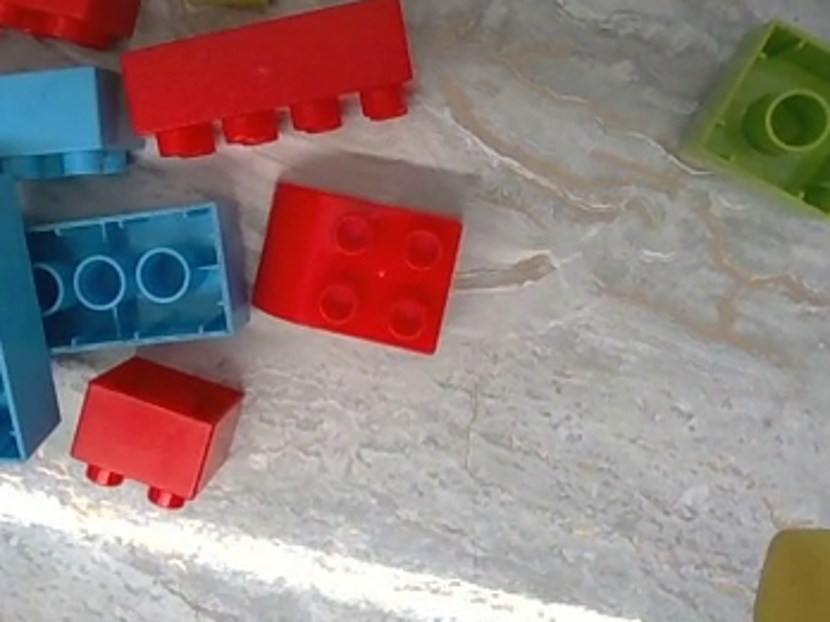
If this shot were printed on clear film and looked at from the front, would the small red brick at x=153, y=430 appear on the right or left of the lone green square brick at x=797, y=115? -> left
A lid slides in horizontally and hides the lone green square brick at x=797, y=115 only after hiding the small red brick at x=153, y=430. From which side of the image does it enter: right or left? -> left
